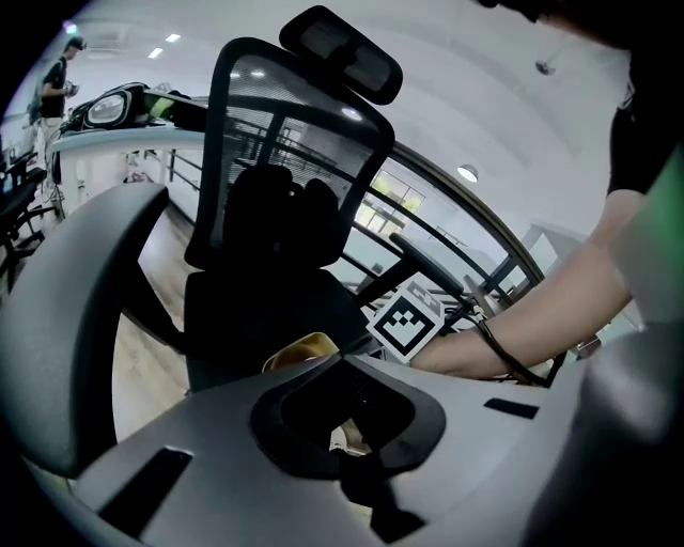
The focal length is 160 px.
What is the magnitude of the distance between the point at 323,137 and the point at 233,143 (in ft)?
0.719

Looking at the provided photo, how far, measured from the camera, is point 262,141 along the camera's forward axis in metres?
0.277

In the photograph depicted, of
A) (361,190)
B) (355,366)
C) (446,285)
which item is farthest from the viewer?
(361,190)

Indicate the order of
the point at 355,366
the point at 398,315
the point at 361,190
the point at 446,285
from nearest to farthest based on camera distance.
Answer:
the point at 355,366 < the point at 398,315 < the point at 446,285 < the point at 361,190

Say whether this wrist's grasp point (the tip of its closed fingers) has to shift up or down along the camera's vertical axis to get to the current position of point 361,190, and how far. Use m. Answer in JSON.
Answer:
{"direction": "up", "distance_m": 0.333}

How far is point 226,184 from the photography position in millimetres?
286

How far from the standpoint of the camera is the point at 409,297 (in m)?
0.167

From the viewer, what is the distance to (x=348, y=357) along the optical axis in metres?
0.101

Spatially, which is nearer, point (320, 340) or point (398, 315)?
point (398, 315)

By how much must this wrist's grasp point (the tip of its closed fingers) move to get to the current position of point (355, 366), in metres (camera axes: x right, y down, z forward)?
(0.001, 0.001, -0.022)

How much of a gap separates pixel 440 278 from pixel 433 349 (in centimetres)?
26.7

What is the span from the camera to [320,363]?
9.1 centimetres

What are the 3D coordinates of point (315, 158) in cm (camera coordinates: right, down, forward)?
(-6.5, -30.9, 36.7)

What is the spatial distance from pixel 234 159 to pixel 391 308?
1.370 feet

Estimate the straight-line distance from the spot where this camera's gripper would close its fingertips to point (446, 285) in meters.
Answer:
0.361

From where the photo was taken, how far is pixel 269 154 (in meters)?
0.304

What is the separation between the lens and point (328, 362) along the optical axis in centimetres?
9.4

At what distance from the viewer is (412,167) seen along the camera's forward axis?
1.798 feet

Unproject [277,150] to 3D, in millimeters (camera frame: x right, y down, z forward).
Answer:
(-148, -295, 307)

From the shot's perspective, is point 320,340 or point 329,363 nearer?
point 329,363

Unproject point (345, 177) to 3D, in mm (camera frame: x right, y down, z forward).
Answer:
(15, -296, 442)

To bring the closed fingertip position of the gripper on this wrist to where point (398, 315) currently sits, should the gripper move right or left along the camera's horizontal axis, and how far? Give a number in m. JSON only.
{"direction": "right", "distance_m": 0.056}

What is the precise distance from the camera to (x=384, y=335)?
0.175 metres

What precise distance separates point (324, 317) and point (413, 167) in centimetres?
66.2

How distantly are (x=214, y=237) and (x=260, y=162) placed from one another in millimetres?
210

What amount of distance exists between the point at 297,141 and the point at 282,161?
0.063 metres

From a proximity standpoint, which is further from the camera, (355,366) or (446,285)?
(446,285)
